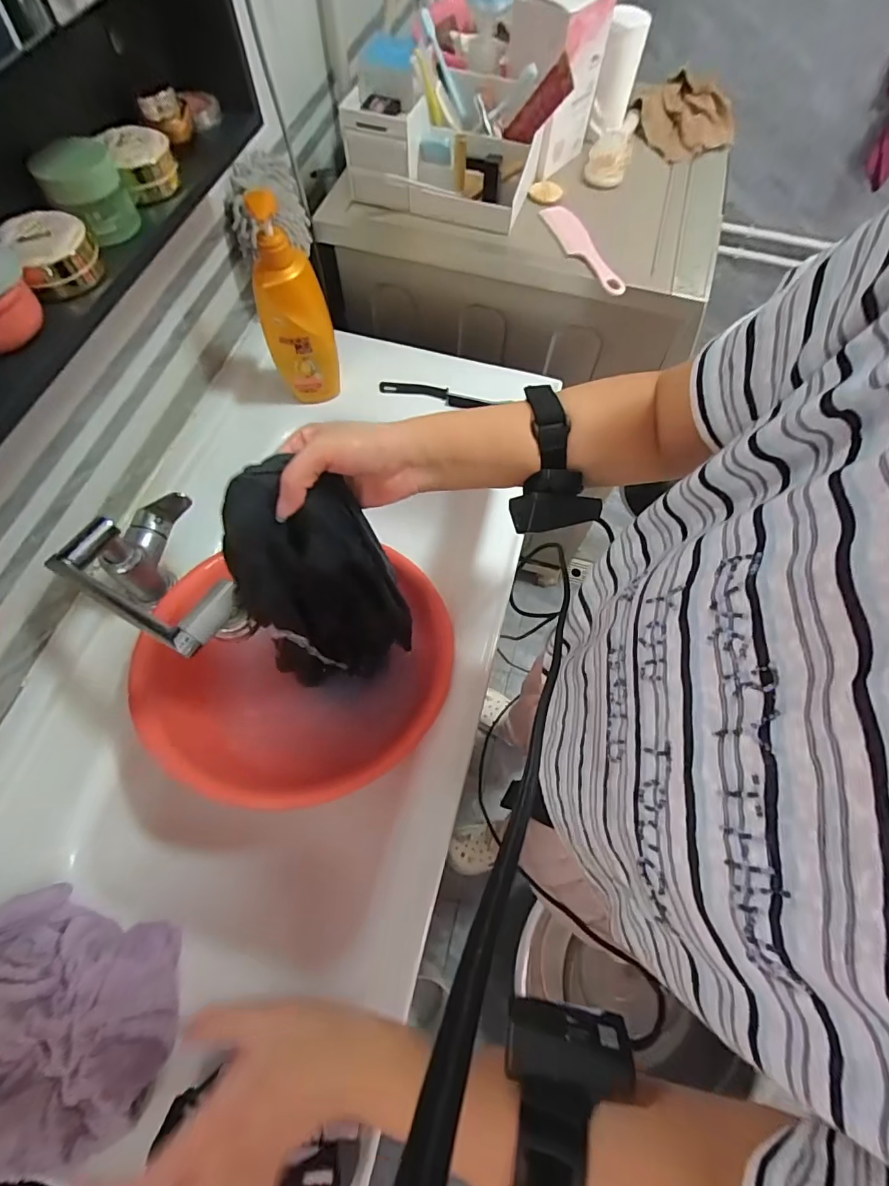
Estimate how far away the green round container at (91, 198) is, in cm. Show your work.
Opposite edges: (55, 140), (120, 245)
Physical span ~ 10.4 cm
Apparent span = sqrt((120 - 55)**2 + (245 - 140)**2) = 123 px
Focal length ~ 480 px
Distance = focal length * physical span / apparent span = 480 * 10.4 / 123 = 40.6 cm
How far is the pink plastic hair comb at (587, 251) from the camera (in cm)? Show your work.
Opposite edges: (550, 206), (614, 296)
Physical span ~ 16.2 cm
Apparent span = sqrt((614 - 550)**2 + (296 - 206)**2) = 110 px
Distance = focal length * physical span / apparent span = 480 * 16.2 / 110 = 70.7 cm
